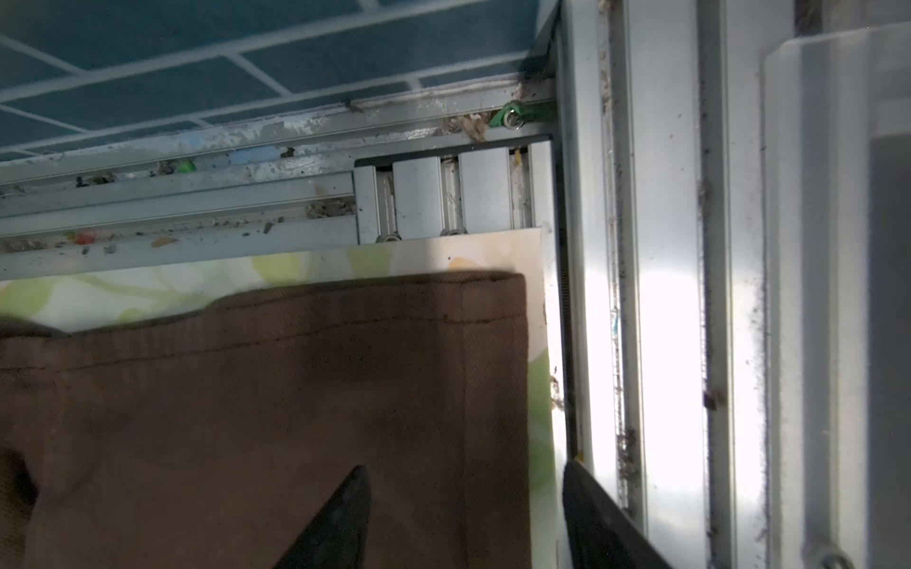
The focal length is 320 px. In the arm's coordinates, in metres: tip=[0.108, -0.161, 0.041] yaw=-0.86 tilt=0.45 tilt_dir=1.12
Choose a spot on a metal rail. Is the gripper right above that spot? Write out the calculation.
Metal rail: at (665, 295)
Going straight down, the gripper lands at: (473, 436)
Offset right in the image ≈ 0.068 m
Offset up in the image ≈ 0.050 m
Image right, in the arm's axes = (cos(yaw), sin(yaw)) = (cos(-0.86), sin(-0.86)) = (0.652, -0.758)
Image up, in the arm's axes = (-sin(yaw), cos(yaw)) = (0.758, 0.652)
Move = offset right * image right + offset up * image up = 0.068 * (0.652, -0.758) + 0.050 * (0.758, 0.652) = (0.082, -0.019) m
Goal = tip + move = (0.108, -0.161) + (0.082, -0.019) = (0.190, -0.180) m
Distance to move = sqrt(0.082^2 + (-0.019)^2) = 0.084 m
Lined up (within 0.02 m)? 0.084 >= 0.02, so no
